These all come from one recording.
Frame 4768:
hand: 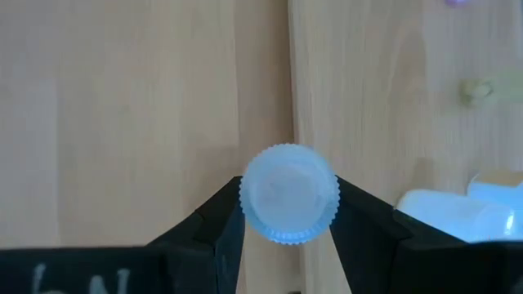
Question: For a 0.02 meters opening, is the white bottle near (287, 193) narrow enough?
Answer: no

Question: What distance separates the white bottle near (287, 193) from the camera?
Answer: 0.084 meters

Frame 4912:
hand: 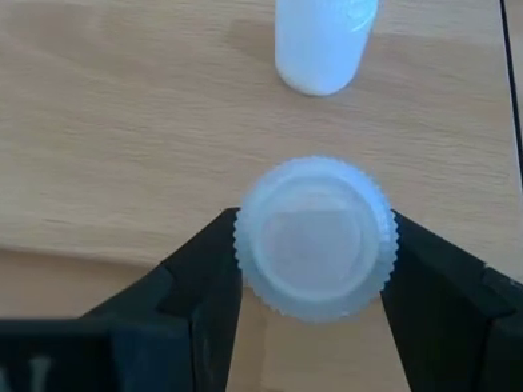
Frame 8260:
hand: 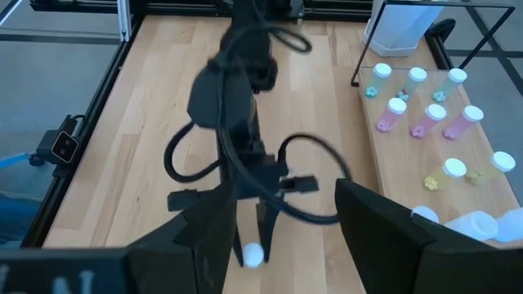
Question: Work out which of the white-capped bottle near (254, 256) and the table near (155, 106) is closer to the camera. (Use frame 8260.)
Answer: the white-capped bottle

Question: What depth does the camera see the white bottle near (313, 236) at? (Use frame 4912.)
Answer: 0.085 meters

